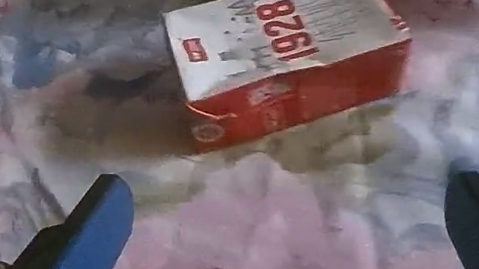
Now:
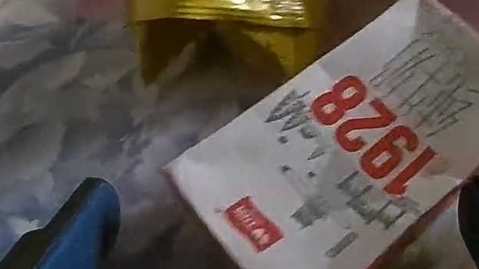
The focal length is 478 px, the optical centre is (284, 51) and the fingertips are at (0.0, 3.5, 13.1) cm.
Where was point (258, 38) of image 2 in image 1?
out of view
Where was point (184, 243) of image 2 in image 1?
[161, 84]
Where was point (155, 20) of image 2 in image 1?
out of view
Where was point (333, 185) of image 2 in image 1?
[249, 47]
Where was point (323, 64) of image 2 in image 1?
out of view
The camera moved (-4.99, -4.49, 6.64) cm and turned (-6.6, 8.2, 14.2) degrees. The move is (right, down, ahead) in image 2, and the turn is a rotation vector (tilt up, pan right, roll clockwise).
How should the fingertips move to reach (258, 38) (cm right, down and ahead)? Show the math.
In image 1: out of view, so can't triangulate
Depth by eye ≈ 13.0 cm
Right of the camera = (x − centre x) × depth ÷ focal length = (258 − 284) × 13.0 ÷ 478 = -0.7 cm
Down from the camera = (y − centre y) × depth ÷ focal length = (38 − 51) × 13.0 ÷ 478 = -0.4 cm
From the fingertips = (right, down, depth) − fingertips = (-0.7, -0.4, 13.0) − (0.0, 3.5, 13.1) = (-0.7, -3.9, -0.1) cm
Is that point where the fingertips would close? no
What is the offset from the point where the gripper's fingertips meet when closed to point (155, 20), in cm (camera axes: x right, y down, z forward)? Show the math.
In image 1: out of view, so can't triangulate
Depth by eye ≈ 12.9 cm
Right of the camera = (x − centre x) × depth ÷ focal length = (155 − 284) × 12.9 ÷ 478 = -3.5 cm
Down from the camera = (y − centre y) × depth ÷ focal length = (20 − 51) × 12.9 ÷ 478 = -0.8 cm
From the fingertips = (right, down, depth) − fingertips = (-3.5, -0.8, 12.9) − (0.0, 3.5, 13.1) = (-3.5, -4.3, -0.2) cm
Is that point where the fingertips would close? no
